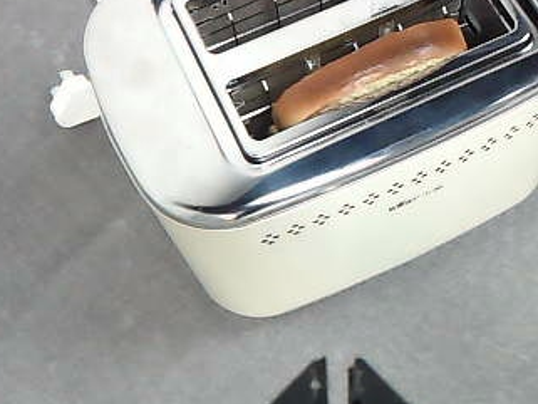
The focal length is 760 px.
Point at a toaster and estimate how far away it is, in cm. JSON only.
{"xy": [342, 213], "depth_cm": 37.5}
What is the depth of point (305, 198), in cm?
34.4
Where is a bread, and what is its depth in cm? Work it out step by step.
Position in the image: (374, 74)
Endpoints: (272, 115), (461, 31)
Size in the image = sqrt((461 - 272)^2 + (115 - 31)^2) = 207 px
Actual size: about 10.0 cm
Distance = focal length * actual size / size in the image = 760 * 10.0 / 207 = 36.7 cm
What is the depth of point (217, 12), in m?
0.390
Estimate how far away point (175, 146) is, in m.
0.346
